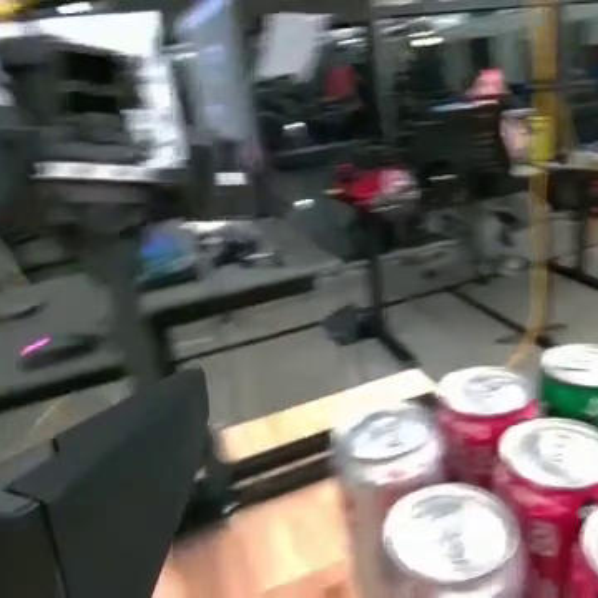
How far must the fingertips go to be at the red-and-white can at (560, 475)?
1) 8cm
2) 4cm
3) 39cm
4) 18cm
4) 18cm

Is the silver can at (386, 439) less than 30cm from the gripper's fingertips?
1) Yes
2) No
1) Yes

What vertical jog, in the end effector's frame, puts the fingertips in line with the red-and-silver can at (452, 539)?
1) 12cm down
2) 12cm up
1) 12cm down

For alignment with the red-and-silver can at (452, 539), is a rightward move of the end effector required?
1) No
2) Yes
2) Yes

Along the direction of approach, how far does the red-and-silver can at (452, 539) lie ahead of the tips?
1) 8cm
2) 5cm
1) 8cm

